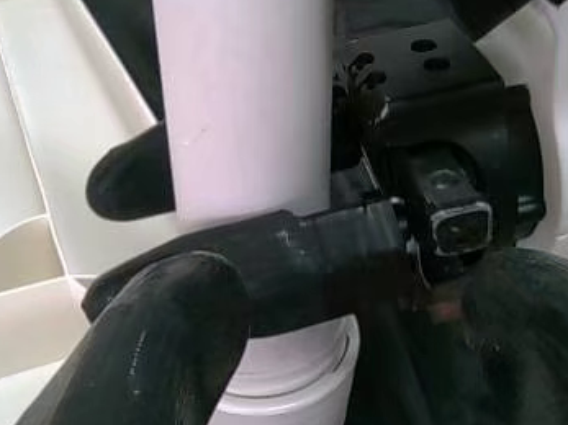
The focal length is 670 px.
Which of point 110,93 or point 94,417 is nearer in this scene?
point 94,417

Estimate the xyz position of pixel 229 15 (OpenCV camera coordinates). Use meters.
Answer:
(-0.010, -0.036, 0.125)

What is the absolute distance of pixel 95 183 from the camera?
17.4 centimetres

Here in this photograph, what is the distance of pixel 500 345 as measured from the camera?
84 mm

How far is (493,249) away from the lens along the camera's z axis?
140 mm

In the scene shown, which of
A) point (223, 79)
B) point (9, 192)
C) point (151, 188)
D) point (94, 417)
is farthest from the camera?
point (9, 192)

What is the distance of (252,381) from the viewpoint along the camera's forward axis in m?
0.174

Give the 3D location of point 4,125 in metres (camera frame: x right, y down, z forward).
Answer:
(-0.125, -0.039, 0.303)

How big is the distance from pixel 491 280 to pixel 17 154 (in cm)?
24.2

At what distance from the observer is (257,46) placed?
0.127m

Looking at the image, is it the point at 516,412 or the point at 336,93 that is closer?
the point at 516,412

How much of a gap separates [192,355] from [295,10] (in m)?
0.074

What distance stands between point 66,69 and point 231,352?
251 millimetres

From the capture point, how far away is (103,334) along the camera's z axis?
0.072 meters

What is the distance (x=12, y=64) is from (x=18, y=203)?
0.304 ft

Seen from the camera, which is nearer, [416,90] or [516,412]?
[516,412]

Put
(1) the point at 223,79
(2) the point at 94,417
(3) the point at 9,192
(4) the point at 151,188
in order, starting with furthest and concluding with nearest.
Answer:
(3) the point at 9,192
(4) the point at 151,188
(1) the point at 223,79
(2) the point at 94,417

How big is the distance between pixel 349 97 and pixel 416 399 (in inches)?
4.68

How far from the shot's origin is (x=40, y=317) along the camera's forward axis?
186mm

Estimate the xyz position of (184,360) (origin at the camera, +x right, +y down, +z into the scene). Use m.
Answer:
(-0.011, 0.017, 0.075)

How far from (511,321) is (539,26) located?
0.237ft

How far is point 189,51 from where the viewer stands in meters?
0.130

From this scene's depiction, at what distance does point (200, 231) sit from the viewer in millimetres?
142
